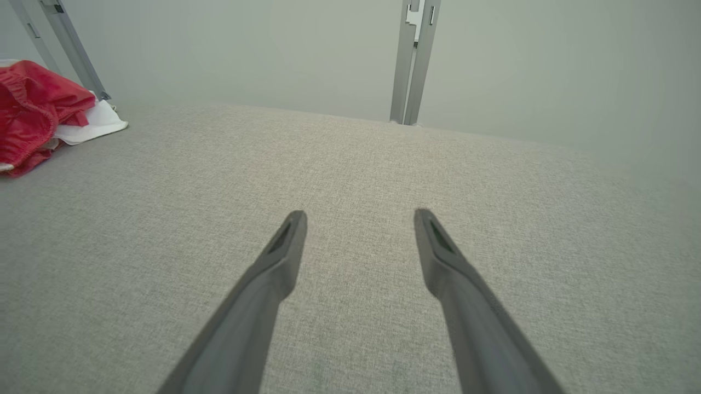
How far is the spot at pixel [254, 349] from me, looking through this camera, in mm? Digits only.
62
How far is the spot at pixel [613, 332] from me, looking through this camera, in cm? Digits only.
18.6
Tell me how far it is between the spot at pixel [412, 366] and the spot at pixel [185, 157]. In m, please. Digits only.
0.328
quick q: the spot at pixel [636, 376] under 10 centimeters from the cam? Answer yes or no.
No.
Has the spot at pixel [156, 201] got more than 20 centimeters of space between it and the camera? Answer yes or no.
Yes.
